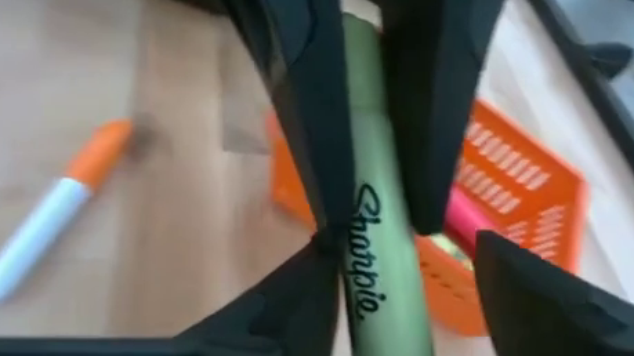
### Relative to the gripper, how far over to the left or right is the yellow-green Sharpie marker?
Estimate: 0.6 cm left.

### distance camera the yellow-green Sharpie marker
8.4 cm from the camera.

### Is the orange bin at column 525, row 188 left or right of the gripper, and by how much?
It's 8.5 cm right.

